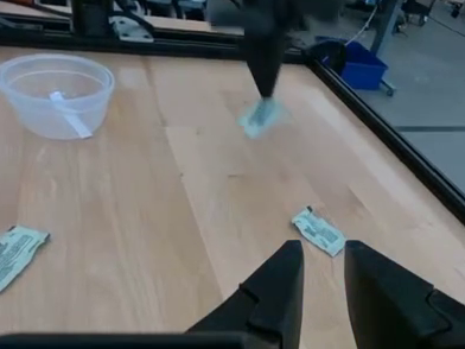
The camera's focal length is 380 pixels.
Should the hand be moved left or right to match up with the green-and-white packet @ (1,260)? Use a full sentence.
In this image, the green-and-white packet @ (1,260) sits on the gripper's left.
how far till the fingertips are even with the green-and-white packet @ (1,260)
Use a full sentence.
Along the gripper's pointing direction, the green-and-white packet @ (1,260) lies ahead of the fingertips by 0.139 metres.
